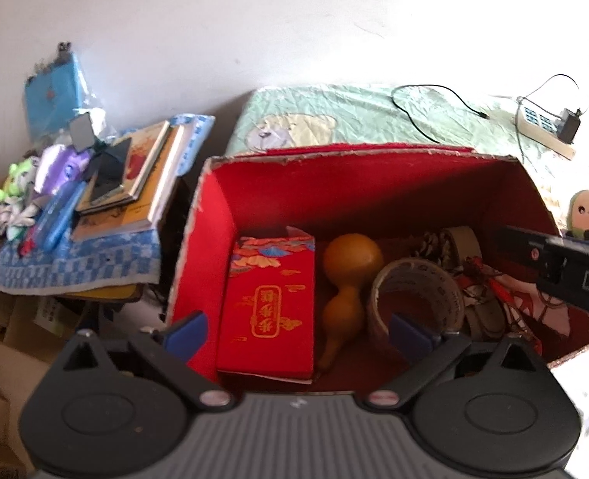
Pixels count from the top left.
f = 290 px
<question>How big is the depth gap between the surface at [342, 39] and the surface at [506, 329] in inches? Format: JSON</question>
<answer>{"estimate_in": 10.7}</answer>
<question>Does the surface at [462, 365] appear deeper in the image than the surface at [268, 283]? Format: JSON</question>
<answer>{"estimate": false}</answer>
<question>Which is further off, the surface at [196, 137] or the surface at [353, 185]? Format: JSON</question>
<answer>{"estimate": "surface at [196, 137]"}</answer>
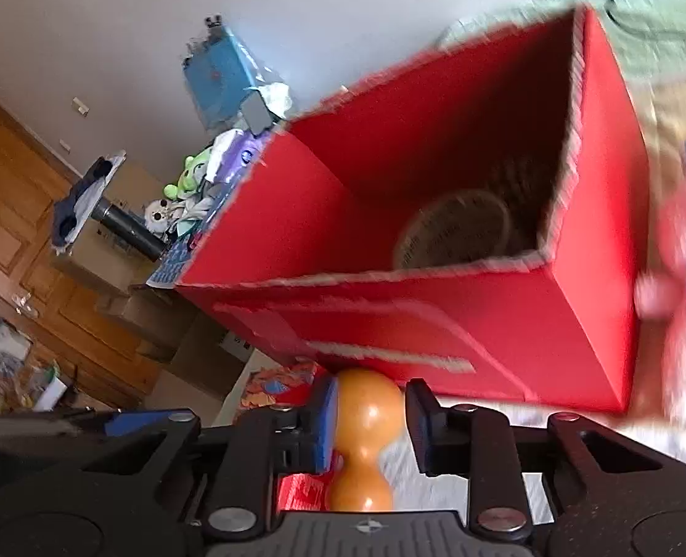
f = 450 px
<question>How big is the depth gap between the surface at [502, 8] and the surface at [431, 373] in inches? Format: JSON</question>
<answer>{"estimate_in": 13.7}</answer>
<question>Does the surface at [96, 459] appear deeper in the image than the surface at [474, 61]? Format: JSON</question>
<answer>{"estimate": false}</answer>
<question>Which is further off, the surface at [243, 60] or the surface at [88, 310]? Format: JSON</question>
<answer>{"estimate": "surface at [88, 310]"}</answer>
